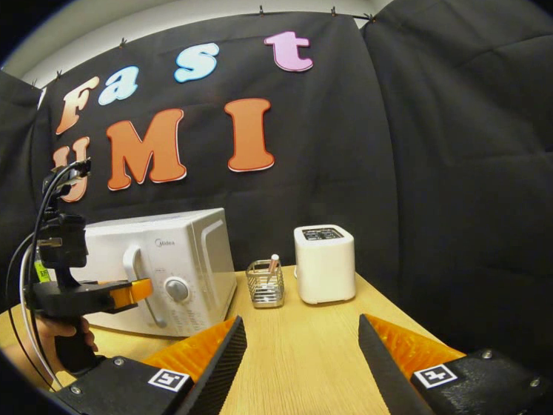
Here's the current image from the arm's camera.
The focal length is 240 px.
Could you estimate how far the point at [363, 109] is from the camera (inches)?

around 31.2 inches

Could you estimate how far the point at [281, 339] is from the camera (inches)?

around 13.6 inches

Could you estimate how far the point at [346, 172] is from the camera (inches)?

around 31.4 inches

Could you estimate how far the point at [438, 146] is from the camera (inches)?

around 23.7 inches

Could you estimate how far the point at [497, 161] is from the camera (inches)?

around 16.1 inches

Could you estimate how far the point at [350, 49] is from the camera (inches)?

around 30.9 inches

